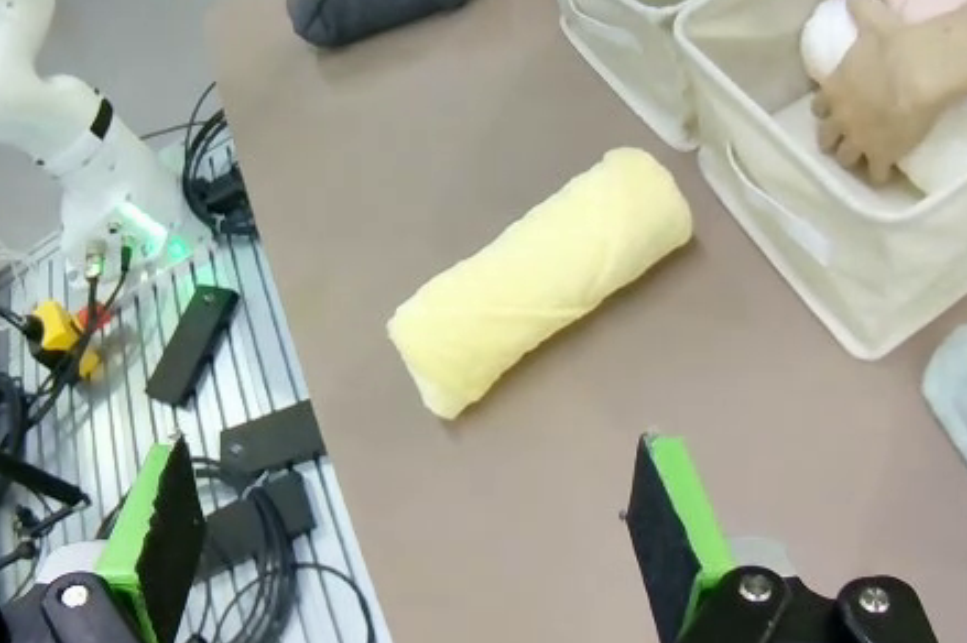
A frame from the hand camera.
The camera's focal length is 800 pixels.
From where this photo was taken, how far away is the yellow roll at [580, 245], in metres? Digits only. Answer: 0.52
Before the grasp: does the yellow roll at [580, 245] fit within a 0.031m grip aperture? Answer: no
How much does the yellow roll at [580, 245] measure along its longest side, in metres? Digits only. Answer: 0.22
